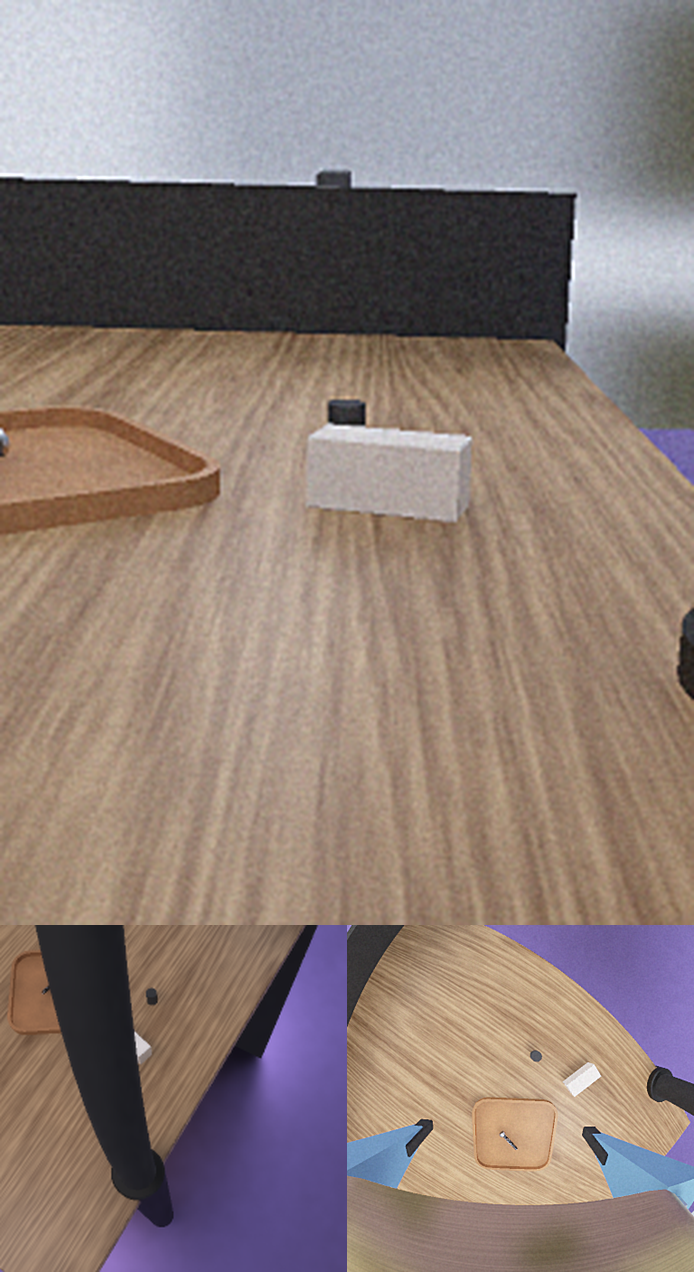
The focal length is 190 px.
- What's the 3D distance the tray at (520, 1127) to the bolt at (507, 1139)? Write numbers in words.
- Thirty-nine millimetres
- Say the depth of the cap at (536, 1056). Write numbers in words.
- Three hundred fifty-four millimetres
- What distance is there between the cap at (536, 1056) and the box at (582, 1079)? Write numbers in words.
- One hundred three millimetres
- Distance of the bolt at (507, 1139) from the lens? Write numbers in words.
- Four hundred twenty-three millimetres
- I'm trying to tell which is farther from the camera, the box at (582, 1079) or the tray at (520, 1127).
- The tray
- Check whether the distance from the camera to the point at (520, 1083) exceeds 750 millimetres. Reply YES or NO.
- NO
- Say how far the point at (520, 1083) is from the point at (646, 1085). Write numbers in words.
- Three hundred twenty millimetres
